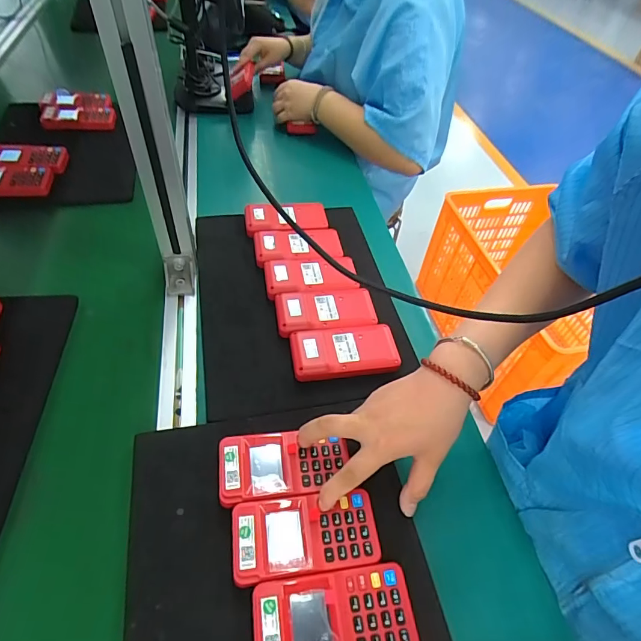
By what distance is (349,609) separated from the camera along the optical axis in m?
0.32

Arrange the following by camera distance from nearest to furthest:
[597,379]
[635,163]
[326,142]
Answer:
1. [635,163]
2. [597,379]
3. [326,142]

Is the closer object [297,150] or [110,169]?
[110,169]

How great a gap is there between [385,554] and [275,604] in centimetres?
9.9

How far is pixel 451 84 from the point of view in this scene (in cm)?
70.9

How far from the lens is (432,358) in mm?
363

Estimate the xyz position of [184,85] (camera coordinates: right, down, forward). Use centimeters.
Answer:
(-28.4, -49.2, 87.0)

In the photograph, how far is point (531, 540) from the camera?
39.0 cm

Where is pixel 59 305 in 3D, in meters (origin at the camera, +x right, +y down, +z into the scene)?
(-0.320, -0.019, 0.510)

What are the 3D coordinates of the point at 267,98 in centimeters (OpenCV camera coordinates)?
(-12.7, -53.1, 99.5)

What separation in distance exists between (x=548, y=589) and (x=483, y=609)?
6.3 centimetres

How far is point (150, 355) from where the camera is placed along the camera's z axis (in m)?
0.54

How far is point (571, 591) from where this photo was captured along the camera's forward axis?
0.33m

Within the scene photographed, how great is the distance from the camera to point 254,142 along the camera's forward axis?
2.714 ft

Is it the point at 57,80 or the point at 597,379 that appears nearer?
the point at 597,379

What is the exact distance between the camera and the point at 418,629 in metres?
0.32

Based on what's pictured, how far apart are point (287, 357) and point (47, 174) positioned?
1.650 feet

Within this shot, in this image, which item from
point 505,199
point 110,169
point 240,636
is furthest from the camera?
point 505,199

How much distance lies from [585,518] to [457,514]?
12.4cm

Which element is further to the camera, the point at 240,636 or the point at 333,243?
the point at 333,243

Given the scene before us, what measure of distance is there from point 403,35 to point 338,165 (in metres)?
0.25

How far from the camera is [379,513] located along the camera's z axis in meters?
0.37

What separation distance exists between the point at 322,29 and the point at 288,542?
814 mm
